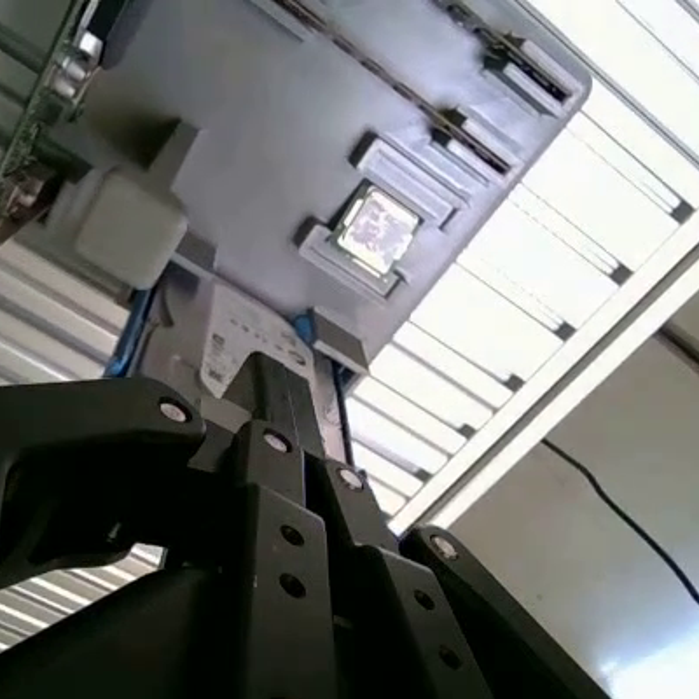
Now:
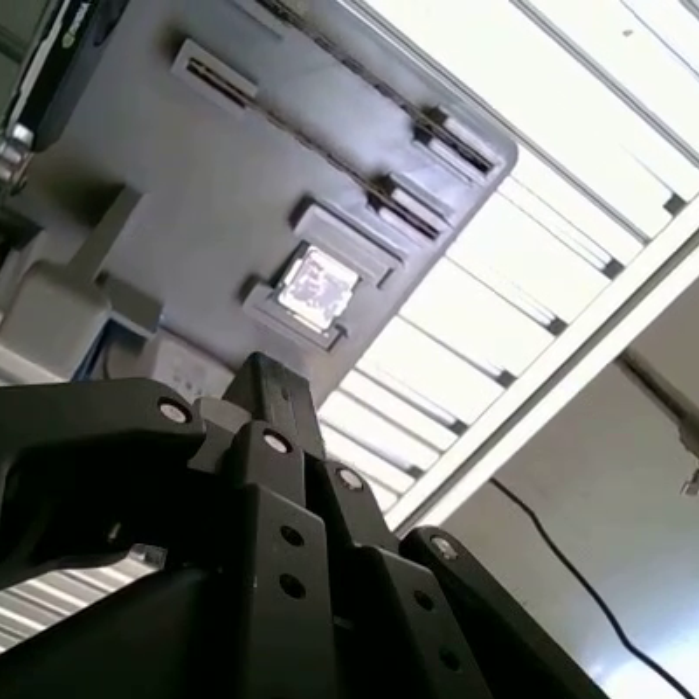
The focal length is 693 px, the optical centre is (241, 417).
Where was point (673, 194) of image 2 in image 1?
out of view
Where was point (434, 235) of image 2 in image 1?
[504, 168]
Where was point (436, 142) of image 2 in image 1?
[511, 67]
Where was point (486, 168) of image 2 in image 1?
[563, 96]
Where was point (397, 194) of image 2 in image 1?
[468, 125]
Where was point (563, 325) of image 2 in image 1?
[628, 273]
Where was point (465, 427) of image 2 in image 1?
[521, 382]
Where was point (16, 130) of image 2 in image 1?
[83, 40]
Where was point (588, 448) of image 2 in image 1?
[606, 437]
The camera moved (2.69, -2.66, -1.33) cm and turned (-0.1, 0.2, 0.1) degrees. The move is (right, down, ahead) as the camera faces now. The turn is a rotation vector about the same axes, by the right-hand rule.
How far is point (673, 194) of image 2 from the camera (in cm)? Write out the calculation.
Same point in image 1: out of view, so can't triangulate
Estimated depth: about 33.8 cm
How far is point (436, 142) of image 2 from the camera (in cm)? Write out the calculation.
Same point in image 1: (511, 67)
Lens distortion: small
Without the rotation = (511, 67) rotated by (0.1, -0.2, -0.1) degrees = (508, 65)
Shift in y = 65 - 142 = -77 px
Pixels from centre = 65 - 417 = -352 px
Depth = (focal length * move down - pixels from centre * move ahead) / shift = (693 * (-2.66) - (-352) * (-1.33)) / (-77) = (-1843.38 - 468.16) / (-77) = -2311.54 / (-77) = 30.0 cm
